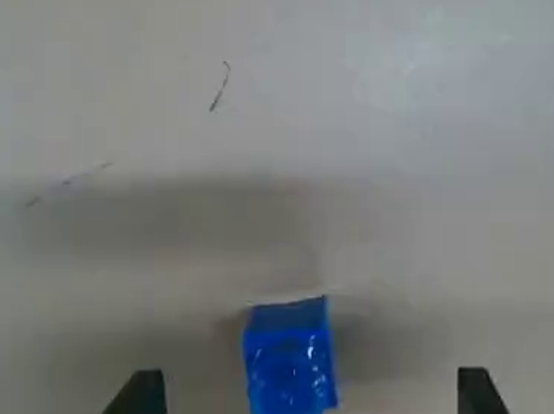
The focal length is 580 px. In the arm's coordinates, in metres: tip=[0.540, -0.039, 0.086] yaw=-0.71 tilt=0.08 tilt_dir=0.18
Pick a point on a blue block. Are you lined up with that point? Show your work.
Blue block: at (288, 363)
Spot straight below the gripper: (317, 329)
Error right in the image ≈ -0.010 m
Error up in the image ≈ -0.008 m
Image right, in the arm's axes = (cos(yaw), sin(yaw)) = (cos(-0.71), sin(-0.71)) = (0.758, -0.652)
Image up, in the arm's axes = (-sin(yaw), cos(yaw)) = (0.652, 0.758)
Move = error right · image right + error up · image up = -0.010 · (0.758, -0.652) + (-0.008) · (0.652, 0.758) = (-0.013, 0.000) m
Goal = tip + move = (0.540, -0.039) + (-0.013, 0.000) = (0.527, -0.039) m
Distance to move = √((-0.013)² + 0.000²) = 0.013 m
Lined up (within 0.02 m)? 0.013 < 0.02, so yes
